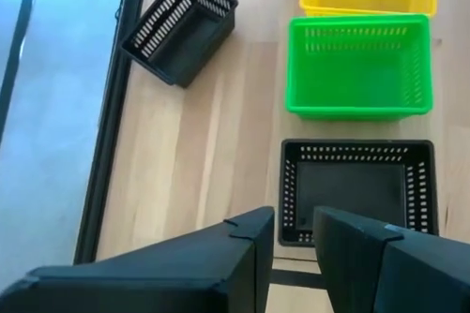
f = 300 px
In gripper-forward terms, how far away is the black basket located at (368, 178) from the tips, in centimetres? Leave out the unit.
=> 26.4
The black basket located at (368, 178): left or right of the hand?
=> right
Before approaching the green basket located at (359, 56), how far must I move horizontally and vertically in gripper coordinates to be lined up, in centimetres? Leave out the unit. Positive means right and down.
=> [+11.9, -5.8]
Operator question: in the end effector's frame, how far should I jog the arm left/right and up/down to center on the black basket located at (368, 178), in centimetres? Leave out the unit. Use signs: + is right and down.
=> [+11.8, +8.9]
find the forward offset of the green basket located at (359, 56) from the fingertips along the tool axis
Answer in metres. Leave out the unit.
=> 0.359
